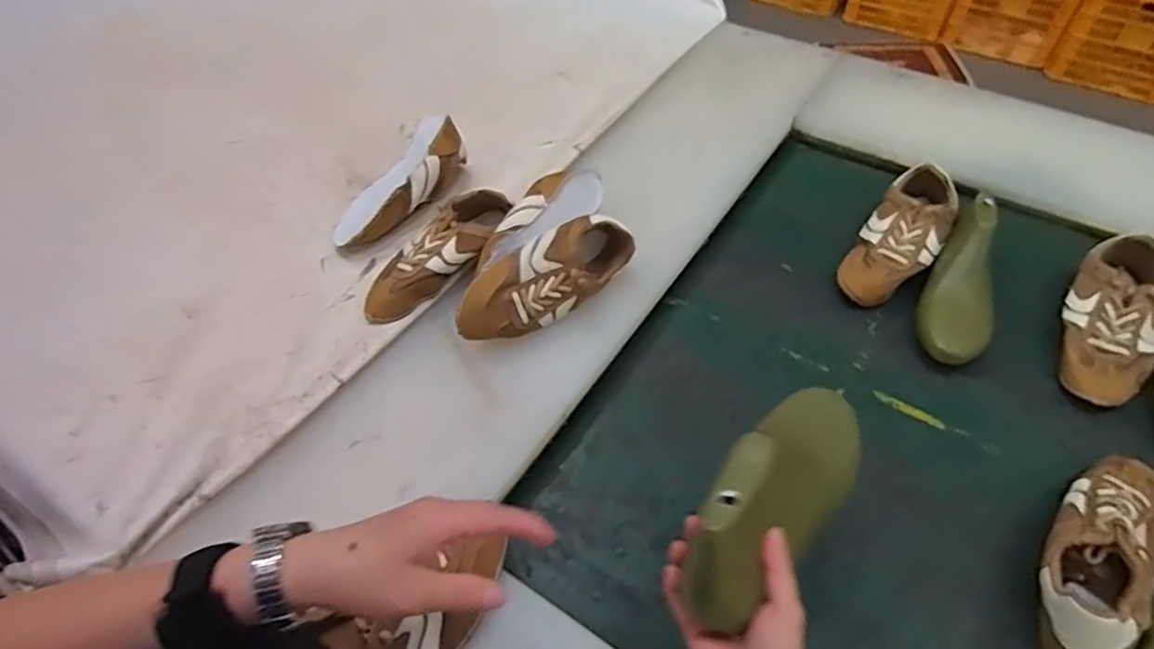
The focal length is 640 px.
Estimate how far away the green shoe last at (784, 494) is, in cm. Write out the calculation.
Edge pixels: (844, 399), (685, 607)
True span parallel to the image plane ≈ 20.1 cm
Apparent span = √((844 − 685)² + (607 − 399)²) = 262 px
Distance from the camera = focal length × true span / apparent span = 640 × 20.1 / 262 = 49.1 cm
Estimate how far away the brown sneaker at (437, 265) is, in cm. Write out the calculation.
Edge pixels: (369, 323), (499, 192)
True span parallel to the image plane ≈ 23.3 cm
Apparent span = √((499 − 369)² + (323 − 192)²) = 185 px
Distance from the camera = focal length × true span / apparent span = 640 × 23.3 / 185 = 80.6 cm
